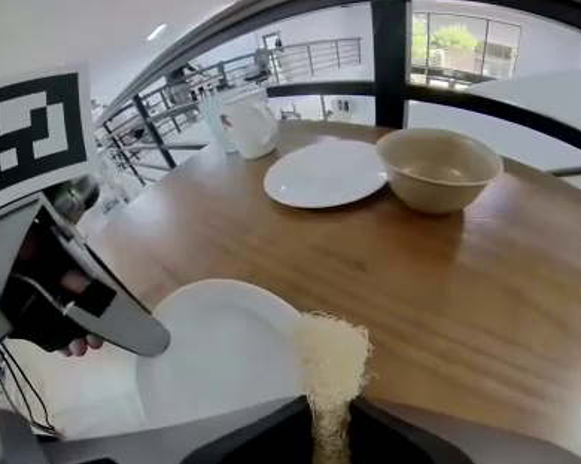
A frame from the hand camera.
What's the depth to the round white plate seen at (215, 342), in millimetres? Digits only.
=> 152
I want to know how far pixel (367, 203) is from the camera. [millimetres] Digits only.
=> 226
What's the z-distance of pixel (303, 296) from the camera, in millimetres? Digits only.
=> 164
Less than 300 mm from the camera: is that where pixel (274, 369) is? (Y/N)
=> Y
Tell me the depth offset from pixel (200, 266) to pixel (282, 145). [millimetres] Digits only.
=> 171
Figure out whether pixel (350, 173) or pixel (475, 195) is nearer the camera.
=> pixel (475, 195)
For the log: distance between the round white plate seen at (215, 342) and pixel (367, 203), in millimetres? Digits only.
=> 187
How far is it from pixel (303, 296) over to pixel (282, 145), in millimetres? Digits only.
=> 303
